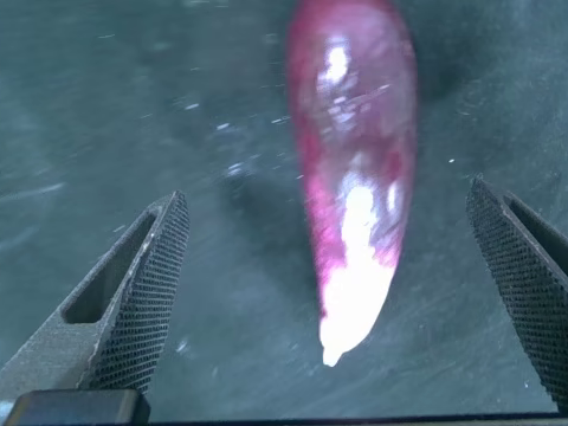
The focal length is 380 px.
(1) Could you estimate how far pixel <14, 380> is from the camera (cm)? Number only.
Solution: 6.7
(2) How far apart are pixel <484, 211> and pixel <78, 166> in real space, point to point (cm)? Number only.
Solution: 14.2
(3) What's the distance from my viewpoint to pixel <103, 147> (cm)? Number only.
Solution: 14.6
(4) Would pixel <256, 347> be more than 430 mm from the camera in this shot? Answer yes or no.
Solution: No
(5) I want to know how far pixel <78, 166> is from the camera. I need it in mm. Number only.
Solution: 148
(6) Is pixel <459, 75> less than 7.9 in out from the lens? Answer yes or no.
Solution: Yes
